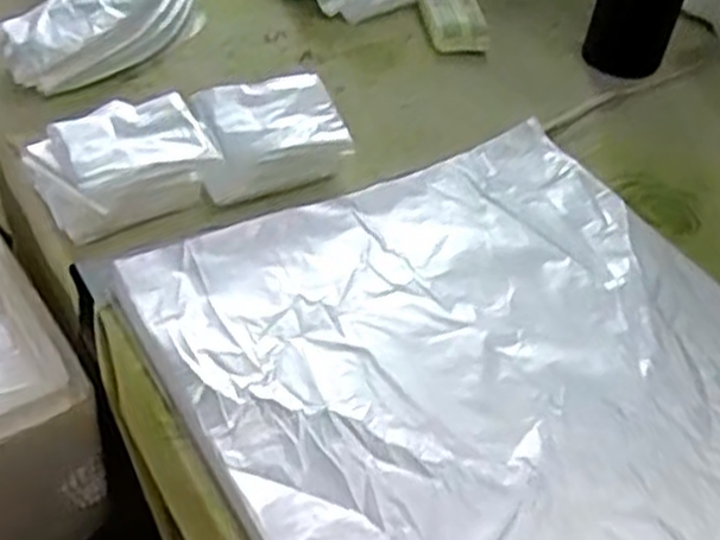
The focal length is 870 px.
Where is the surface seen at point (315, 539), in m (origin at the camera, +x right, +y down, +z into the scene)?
(-0.019, 0.115, 0.371)

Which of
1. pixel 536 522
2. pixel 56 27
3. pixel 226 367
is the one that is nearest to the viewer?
pixel 536 522

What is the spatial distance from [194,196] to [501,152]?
207mm

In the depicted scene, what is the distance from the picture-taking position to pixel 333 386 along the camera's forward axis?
0.431 metres

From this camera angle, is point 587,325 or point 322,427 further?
point 587,325

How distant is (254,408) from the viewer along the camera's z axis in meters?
0.417

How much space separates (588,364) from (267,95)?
262 mm

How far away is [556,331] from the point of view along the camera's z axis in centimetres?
46.8

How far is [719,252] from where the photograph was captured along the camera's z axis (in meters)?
0.548

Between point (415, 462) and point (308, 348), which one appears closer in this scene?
point (415, 462)

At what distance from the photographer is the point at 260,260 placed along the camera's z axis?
493mm

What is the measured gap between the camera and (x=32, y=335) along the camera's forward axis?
1.736ft

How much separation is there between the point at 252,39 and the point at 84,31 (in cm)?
13.4

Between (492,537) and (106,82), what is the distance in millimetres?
443

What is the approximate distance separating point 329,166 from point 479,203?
0.099m

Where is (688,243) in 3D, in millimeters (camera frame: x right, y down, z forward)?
(210, -17, 556)

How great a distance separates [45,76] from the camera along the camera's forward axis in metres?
0.618

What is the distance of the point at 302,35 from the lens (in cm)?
71.5

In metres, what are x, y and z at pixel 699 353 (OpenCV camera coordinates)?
(0.180, 0.044, 0.462)

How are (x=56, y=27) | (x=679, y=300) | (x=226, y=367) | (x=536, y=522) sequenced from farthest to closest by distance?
(x=56, y=27), (x=679, y=300), (x=226, y=367), (x=536, y=522)

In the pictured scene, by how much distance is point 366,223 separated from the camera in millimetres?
521

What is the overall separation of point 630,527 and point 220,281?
0.245 meters
